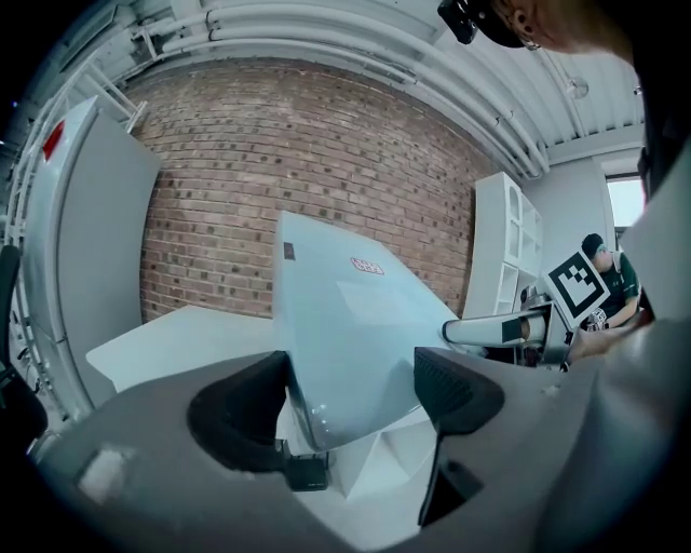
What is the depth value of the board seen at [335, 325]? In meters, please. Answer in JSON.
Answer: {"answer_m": 0.102}
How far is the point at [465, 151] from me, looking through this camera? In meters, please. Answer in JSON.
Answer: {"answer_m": 1.040}
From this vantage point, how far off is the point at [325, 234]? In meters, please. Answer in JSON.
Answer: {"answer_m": 0.178}
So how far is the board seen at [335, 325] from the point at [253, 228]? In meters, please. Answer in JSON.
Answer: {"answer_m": 0.797}
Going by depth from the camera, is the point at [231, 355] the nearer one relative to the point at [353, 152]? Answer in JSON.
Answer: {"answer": true}
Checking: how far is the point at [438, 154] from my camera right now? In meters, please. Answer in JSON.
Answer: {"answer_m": 0.959}
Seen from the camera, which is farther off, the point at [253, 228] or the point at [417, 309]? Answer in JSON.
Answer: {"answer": "point at [253, 228]"}
